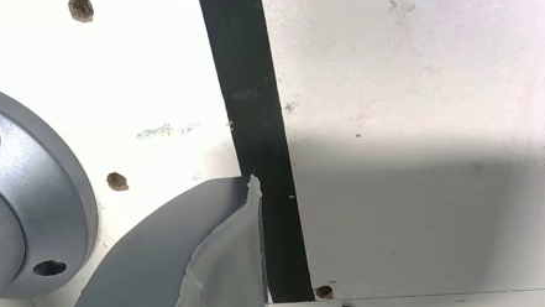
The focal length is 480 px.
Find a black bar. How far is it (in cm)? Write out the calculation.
Location: (251, 114)
Opposite edges: (230, 126), (282, 117)
Span in the image = sqrt((282 - 230)^2 + (126 - 117)^2) = 53 px
Actual span ≈ 2.0 cm
Depth = focal length * actual span / span in the image = 480 * 2.0 / 53 = 18.1 cm
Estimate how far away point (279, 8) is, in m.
0.154
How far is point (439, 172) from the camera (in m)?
0.180
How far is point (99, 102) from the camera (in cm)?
17.9
